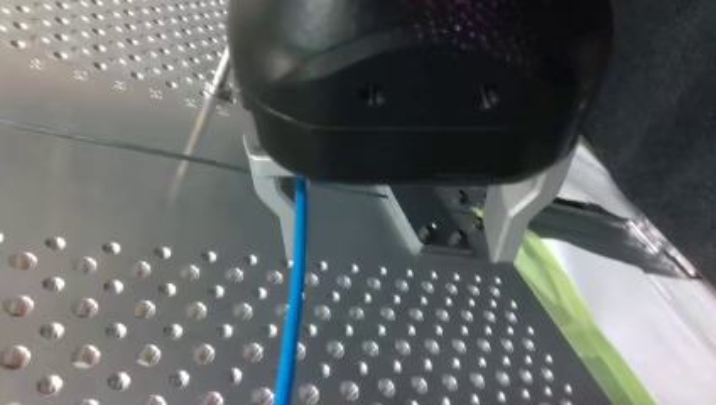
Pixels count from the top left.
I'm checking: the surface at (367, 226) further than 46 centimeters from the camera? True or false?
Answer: False
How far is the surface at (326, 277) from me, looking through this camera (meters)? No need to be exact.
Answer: 0.26 meters
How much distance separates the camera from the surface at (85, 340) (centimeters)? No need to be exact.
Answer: 18 centimeters
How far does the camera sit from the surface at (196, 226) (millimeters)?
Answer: 242 millimeters
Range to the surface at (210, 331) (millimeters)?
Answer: 204 millimeters
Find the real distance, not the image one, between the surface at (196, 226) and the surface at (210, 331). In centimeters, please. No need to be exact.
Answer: 6 centimeters
